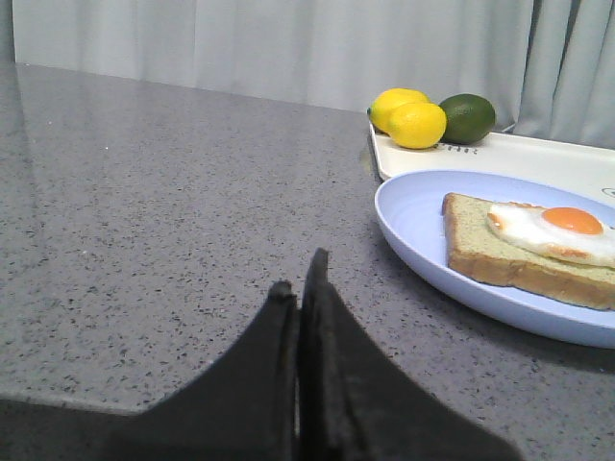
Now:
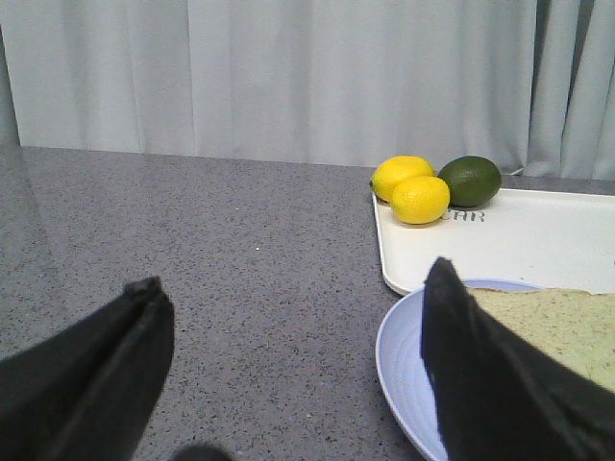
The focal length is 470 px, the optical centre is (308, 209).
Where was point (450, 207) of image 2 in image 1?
[444, 141]
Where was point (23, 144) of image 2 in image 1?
[18, 61]
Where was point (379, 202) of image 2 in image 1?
[376, 131]
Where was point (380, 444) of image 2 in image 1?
[374, 274]
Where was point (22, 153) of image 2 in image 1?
[16, 68]
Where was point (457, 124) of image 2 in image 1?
[455, 74]
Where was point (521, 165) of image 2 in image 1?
[513, 121]
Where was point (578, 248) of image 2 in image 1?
[567, 178]
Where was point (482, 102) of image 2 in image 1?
[480, 53]
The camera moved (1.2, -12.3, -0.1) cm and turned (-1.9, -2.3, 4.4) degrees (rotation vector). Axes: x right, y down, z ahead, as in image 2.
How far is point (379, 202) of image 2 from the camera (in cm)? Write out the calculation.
Same point in image 1: (376, 131)
Lens distortion: small
Corrected for the turn = (376, 131) rotated by (1.9, 2.3, -4.4) degrees = (389, 109)
Disparity in y = 109 - 202 = -93 px
Pixels from centre = 109 - 209 = -100 px
Depth = (focal length * move down - pixels from centre * move ahead) / disparity = (470 * (-12.3) - (-100) * (-0.1)) / (-93) = (-5781 - 10) / (-93) = -5791 / (-93) = 62.3 cm
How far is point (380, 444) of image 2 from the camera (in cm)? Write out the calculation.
Same point in image 1: (374, 274)
Lens distortion: small
Corrected for the turn = (374, 274) rotated by (1.9, 2.3, -4.4) degrees = (397, 253)
Disparity in y = 253 - 444 = -191 px
Pixels from centre = 253 - 209 = 44 px
Depth = (focal length * move down - pixels from centre * move ahead) / disparity = (470 * (-12.3) - 44 * (-0.1)) / (-191) = (-5781 - (-4.4)) / (-191) = -5776.6 / (-191) = 30.2 cm
